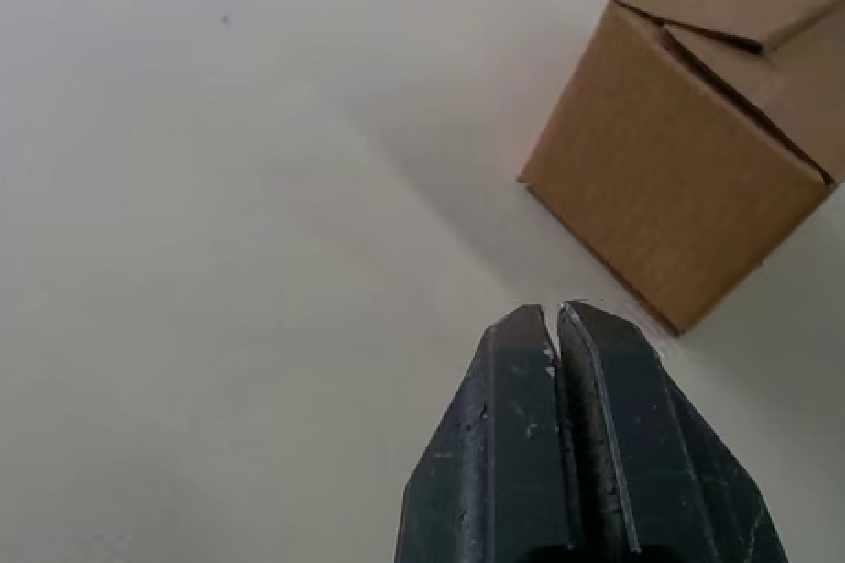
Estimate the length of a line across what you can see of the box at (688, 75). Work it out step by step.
True span ≈ 6.3 cm
Edges: (610, 1), (822, 201)
Span in the image = √((822 − 610)² + (201 − 1)²) = 291 px
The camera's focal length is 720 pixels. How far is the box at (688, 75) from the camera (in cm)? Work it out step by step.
Depth = focal length × true span ÷ span in the image = 720 × 6.3 ÷ 291 = 15.6 cm
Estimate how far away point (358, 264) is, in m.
0.167
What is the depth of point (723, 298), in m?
0.180
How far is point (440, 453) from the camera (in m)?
0.067
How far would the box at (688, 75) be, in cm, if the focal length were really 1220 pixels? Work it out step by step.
Depth = focal length × true span ÷ span in the image = 1220 × 6.3 ÷ 291 = 26.4 cm
